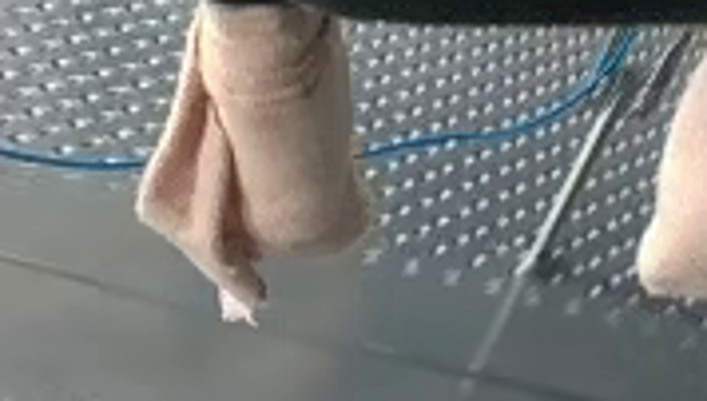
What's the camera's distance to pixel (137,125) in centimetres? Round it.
~59 centimeters
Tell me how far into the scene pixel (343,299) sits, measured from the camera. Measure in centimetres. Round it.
~54 centimeters
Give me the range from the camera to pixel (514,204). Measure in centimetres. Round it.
~62 centimeters
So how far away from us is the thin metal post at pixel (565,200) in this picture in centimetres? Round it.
~56 centimeters
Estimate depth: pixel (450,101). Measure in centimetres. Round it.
~67 centimeters
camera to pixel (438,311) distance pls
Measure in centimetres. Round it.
~55 centimeters
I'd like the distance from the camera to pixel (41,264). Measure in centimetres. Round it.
~52 centimeters
